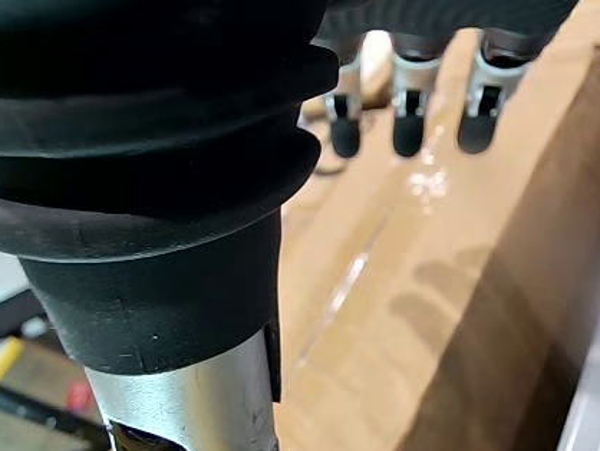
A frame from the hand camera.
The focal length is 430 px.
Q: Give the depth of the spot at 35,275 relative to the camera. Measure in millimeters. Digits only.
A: 70
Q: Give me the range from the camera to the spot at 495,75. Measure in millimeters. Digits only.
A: 125
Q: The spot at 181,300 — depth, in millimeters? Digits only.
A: 70
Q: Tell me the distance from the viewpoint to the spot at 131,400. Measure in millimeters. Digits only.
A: 81
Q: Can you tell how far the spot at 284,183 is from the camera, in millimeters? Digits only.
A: 65
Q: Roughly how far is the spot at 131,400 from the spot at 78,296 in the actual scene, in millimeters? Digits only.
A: 24
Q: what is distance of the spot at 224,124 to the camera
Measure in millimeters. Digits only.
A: 54
